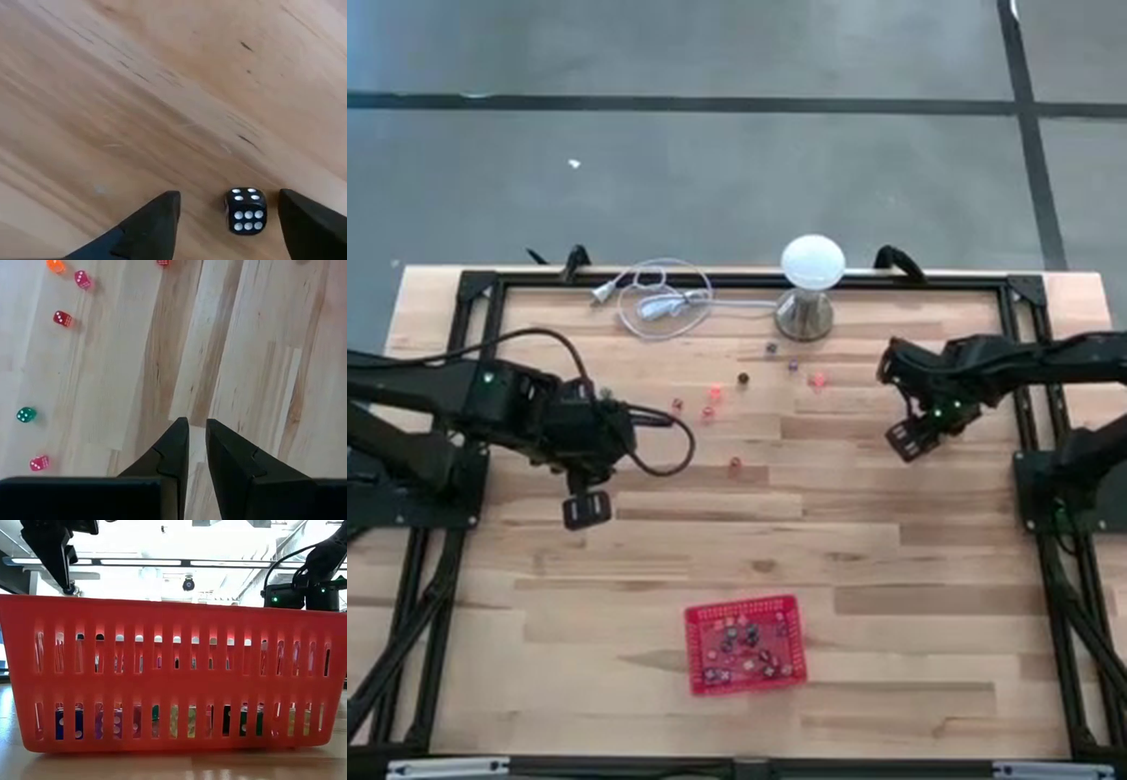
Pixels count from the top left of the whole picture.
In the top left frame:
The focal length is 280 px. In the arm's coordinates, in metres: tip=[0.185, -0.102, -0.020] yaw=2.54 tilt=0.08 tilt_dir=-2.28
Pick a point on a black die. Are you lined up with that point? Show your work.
Black die: pixel (245, 210)
Going straight down, the gripper lands at: (232, 198)
Gap right in the image ~ 0.004 m
Gap up in the image ~ -0.002 m
Image right, in the arm's axes = (cos(yaw), sin(yaw)) = (cos(2.54), sin(2.54)) = (-0.824, 0.566)
Image up, in the arm's axes = (-sin(yaw), cos(yaw)) = (-0.566, -0.824)
Move = gap right * image right + gap up * image up = 0.004 * (-0.824, 0.566) + (-0.002) * (-0.566, -0.824) = (-0.002, 0.004) m
Goal = tip + move = (0.185, -0.102) + (-0.002, 0.004) = (0.183, -0.098) m
Distance to move = sqrt((-0.002)**2 + 0.004**2) = 0.004 m
Lined up (within 0.02 m)? 0.004 < 0.02, so yes
